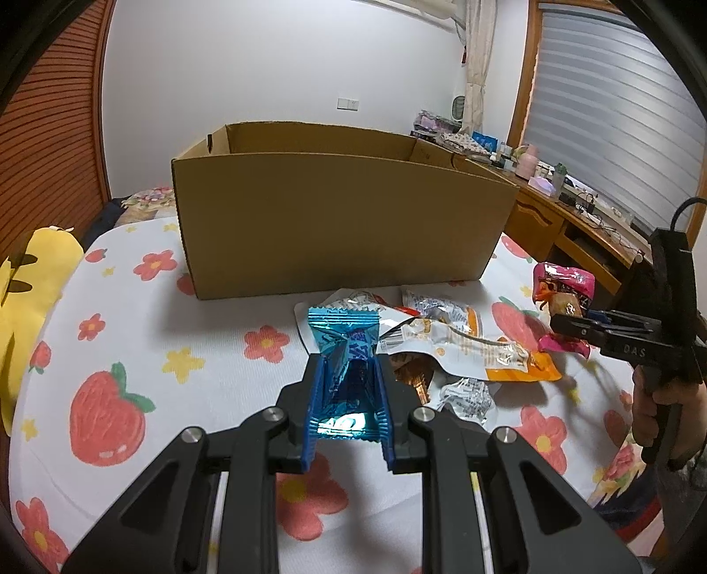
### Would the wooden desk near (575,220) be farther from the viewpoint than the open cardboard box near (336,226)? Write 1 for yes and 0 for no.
1

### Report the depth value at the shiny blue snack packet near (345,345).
Maybe 11.7 cm.

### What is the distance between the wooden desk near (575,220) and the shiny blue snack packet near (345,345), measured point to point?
138.8 cm or so.

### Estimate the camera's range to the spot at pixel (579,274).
Looks like 21.5 cm.

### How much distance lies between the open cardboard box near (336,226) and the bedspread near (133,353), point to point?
About 18.8 cm, straight-line.

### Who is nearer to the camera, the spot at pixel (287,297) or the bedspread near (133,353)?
The bedspread near (133,353), it seems.

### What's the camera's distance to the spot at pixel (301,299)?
Depth: 23.3 cm.

